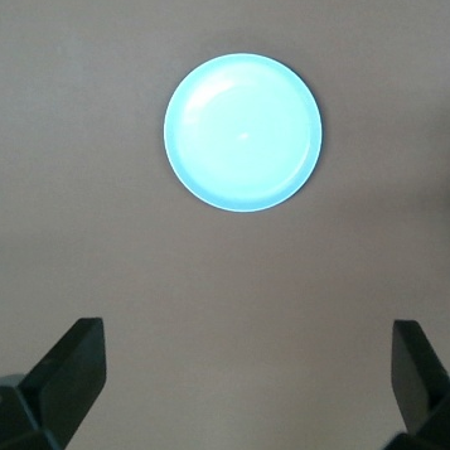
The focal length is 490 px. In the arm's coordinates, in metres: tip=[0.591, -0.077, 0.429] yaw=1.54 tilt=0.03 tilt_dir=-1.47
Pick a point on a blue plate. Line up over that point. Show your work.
Blue plate: at (242, 131)
Spot straight below the gripper: (280, 182)
Offset right in the image: about -0.044 m
Offset up in the image: about 0.062 m
Image right, in the arm's axes = (cos(yaw), sin(yaw)) = (cos(1.54), sin(1.54)) = (0.031, 1.000)
Image up, in the arm's axes = (-sin(yaw), cos(yaw)) = (-1.000, 0.031)
Move = offset right * image right + offset up * image up = -0.044 * (0.031, 1.000) + 0.062 * (-1.000, 0.031) = (-0.063, -0.042) m
New position = tip + move = (0.591, -0.077) + (-0.063, -0.042) = (0.528, -0.119) m
Distance to move = sqrt((-0.063)^2 + (-0.042)^2) = 0.076 m
Lined up before moving (within 0.02 m)? 0.076 >= 0.02, so no
